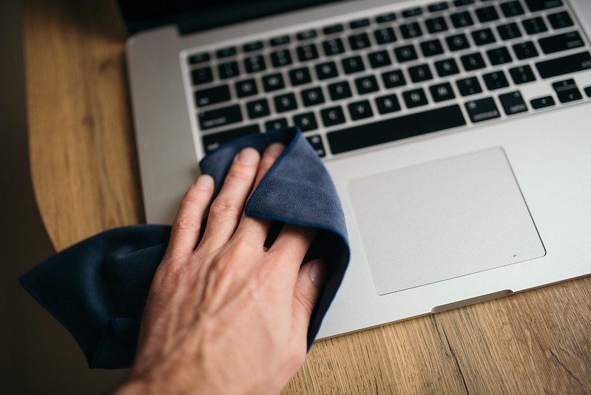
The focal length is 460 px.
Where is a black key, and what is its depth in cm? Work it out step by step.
Position in the image: (396, 129)
Edges: (329, 143), (461, 115)
Apparent size = √((461 − 329)² + (143 − 115)²) = 135 px
Physical size ≈ 8.9 cm
Distance = focal length × physical size ÷ apparent size = 460 × 8.9 ÷ 135 = 30.3 cm
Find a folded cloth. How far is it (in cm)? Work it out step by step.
Position in the image: (136, 252)
Edges: (49, 312), (331, 186)
Apparent size = √((331 − 49)² + (312 − 186)²) = 309 px
Physical size ≈ 18.2 cm
Distance = focal length × physical size ÷ apparent size = 460 × 18.2 ÷ 309 = 27.1 cm
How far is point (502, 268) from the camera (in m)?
0.27
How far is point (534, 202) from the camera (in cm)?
28.1
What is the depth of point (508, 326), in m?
0.27
